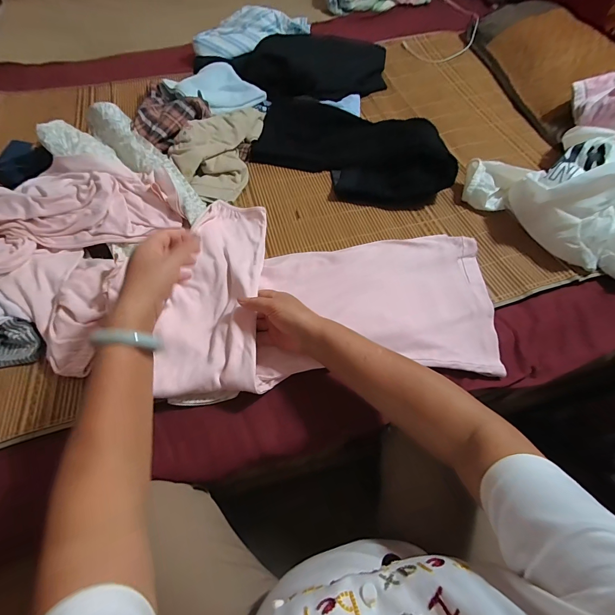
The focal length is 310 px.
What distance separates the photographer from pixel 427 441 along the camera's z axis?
0.361 m

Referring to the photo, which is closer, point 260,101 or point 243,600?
point 243,600

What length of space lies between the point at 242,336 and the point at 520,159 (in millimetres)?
801

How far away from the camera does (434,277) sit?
56.4 centimetres

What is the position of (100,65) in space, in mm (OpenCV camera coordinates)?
(-644, -754, 979)

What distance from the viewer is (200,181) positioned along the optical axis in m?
0.676

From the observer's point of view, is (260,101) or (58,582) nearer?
(58,582)

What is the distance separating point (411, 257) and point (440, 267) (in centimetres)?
5.6

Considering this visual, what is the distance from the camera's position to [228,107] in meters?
0.763

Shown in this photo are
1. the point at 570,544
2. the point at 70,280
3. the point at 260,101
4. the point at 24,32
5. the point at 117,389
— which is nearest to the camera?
the point at 570,544

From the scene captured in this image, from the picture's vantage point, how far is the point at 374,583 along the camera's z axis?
0.890 feet

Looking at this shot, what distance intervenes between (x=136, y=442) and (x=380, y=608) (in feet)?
0.850

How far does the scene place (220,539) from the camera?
0.414 m

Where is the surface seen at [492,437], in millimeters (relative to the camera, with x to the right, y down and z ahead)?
(191, 134, 325)

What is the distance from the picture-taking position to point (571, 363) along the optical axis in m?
0.490

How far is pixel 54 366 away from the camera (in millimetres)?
459

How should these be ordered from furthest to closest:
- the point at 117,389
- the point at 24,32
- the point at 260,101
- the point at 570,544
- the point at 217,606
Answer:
1. the point at 24,32
2. the point at 260,101
3. the point at 217,606
4. the point at 117,389
5. the point at 570,544

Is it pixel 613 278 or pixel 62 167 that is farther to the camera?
pixel 62 167

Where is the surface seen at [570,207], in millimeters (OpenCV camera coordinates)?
(444, -169, 531)

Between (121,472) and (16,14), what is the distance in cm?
178.4

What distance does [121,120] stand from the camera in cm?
69.7

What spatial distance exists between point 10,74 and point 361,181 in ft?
3.752

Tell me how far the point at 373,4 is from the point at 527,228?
111.8cm
